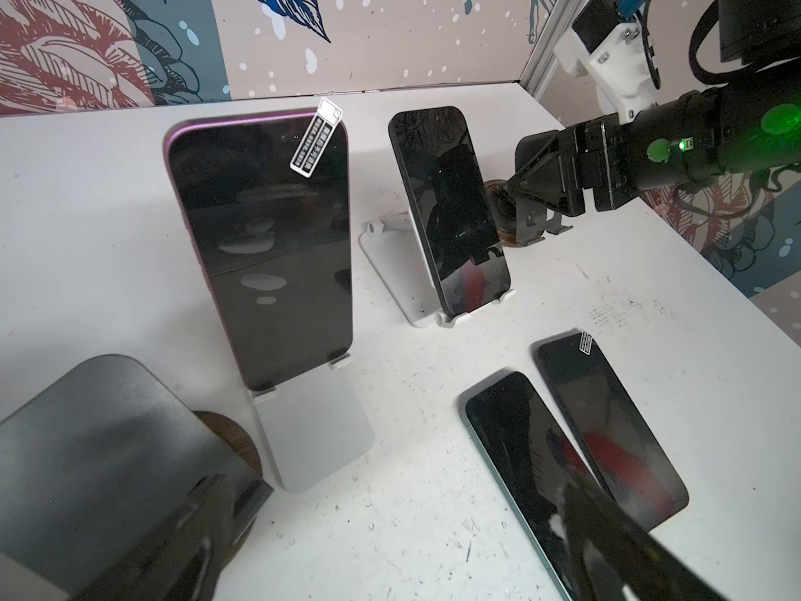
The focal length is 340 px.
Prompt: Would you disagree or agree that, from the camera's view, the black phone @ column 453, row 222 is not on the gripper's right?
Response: Disagree.

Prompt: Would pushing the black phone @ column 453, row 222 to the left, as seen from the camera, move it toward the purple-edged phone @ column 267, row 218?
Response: Yes.

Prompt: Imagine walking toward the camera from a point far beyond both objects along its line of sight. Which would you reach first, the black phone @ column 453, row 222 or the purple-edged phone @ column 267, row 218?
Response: The black phone.

